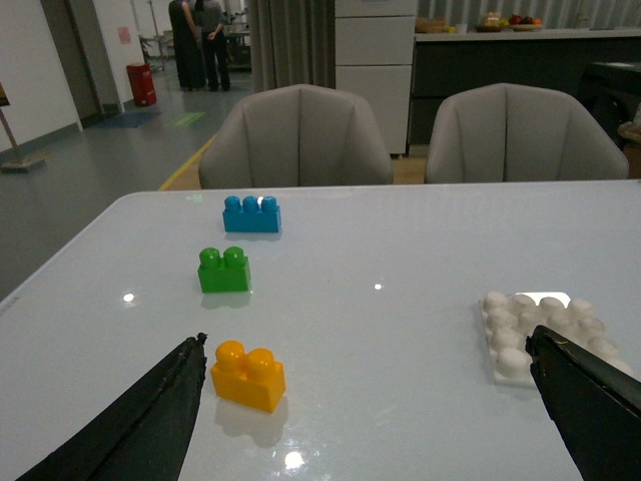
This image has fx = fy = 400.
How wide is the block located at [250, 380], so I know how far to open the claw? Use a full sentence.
A grasp on the block located at [250, 380] requires a jaw opening of about 0.070 meters.
